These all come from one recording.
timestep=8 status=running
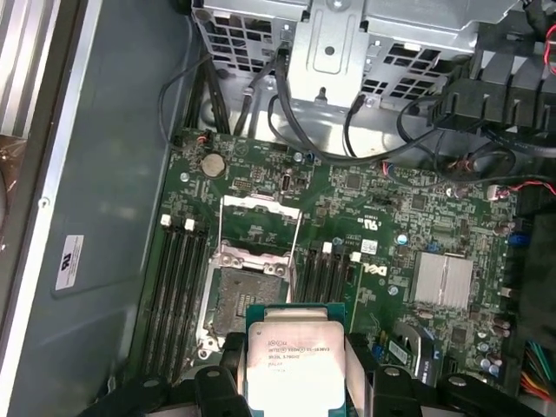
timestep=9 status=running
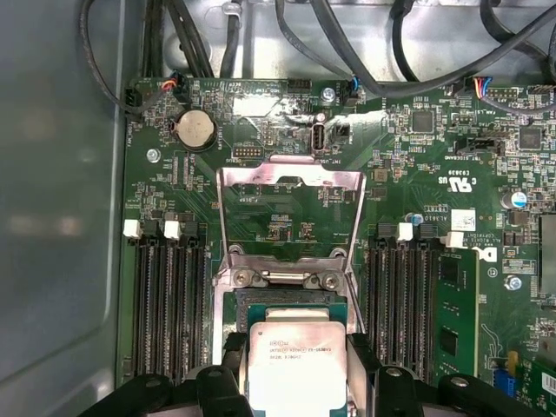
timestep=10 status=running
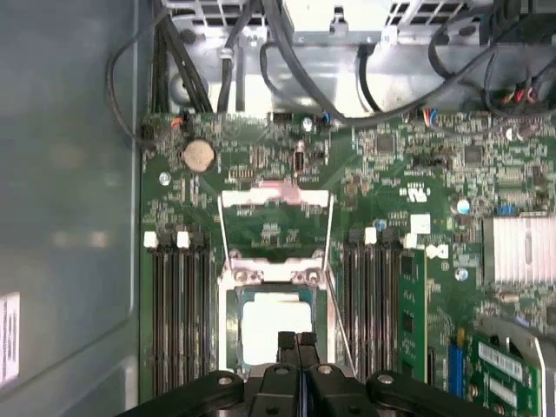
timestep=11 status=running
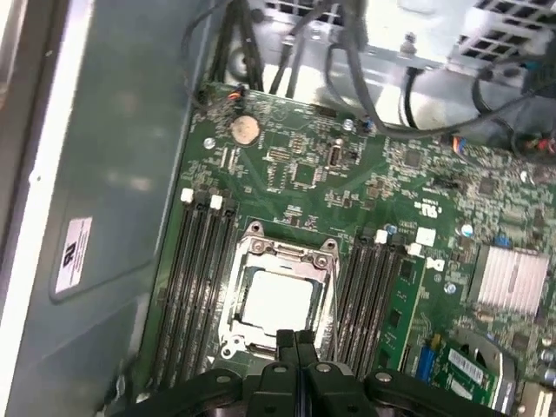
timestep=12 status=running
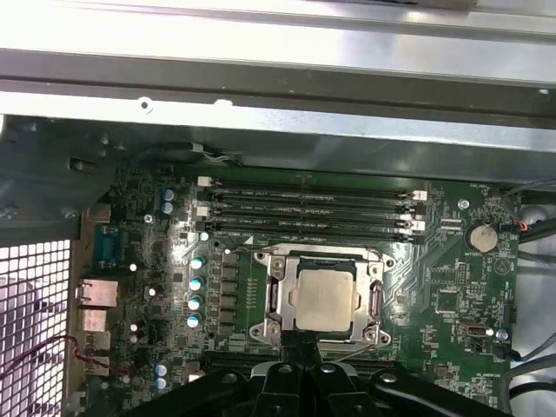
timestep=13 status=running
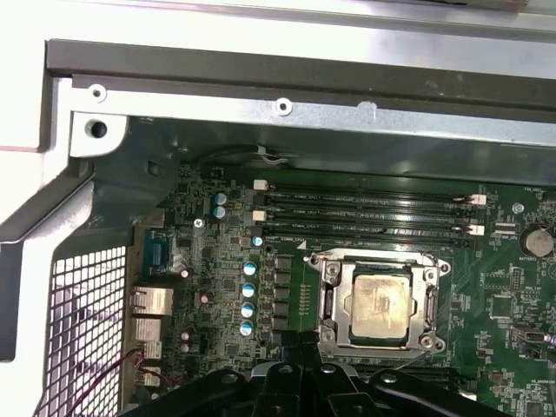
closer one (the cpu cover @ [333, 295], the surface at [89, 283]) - the surface at [89, 283]
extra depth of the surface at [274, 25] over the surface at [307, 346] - 13.0 cm
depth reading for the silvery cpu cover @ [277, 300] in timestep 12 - 24.3 cm
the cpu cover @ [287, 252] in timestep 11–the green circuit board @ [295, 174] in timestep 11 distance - 5.6 cm
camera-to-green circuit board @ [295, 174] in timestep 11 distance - 25.0 cm
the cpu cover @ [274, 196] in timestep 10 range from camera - 22.5 cm
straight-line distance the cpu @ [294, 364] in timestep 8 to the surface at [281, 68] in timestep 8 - 18.8 cm
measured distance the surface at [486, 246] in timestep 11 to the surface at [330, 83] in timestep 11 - 16.4 cm
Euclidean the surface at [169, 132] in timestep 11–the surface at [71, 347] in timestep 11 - 13.1 cm
